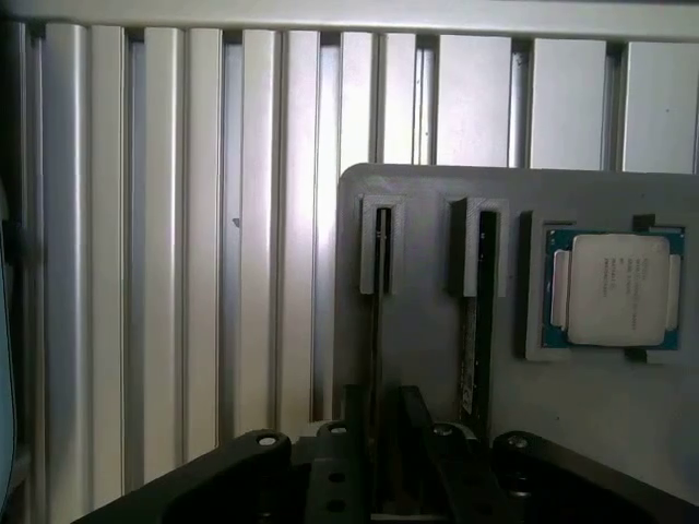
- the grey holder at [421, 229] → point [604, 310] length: 7.5 cm
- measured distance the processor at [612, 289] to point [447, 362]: 6.8 cm
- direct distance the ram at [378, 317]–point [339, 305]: 2.0 cm
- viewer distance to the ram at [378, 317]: 16.2 cm
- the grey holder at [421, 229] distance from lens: 17.2 cm
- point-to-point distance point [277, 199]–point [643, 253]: 14.4 cm
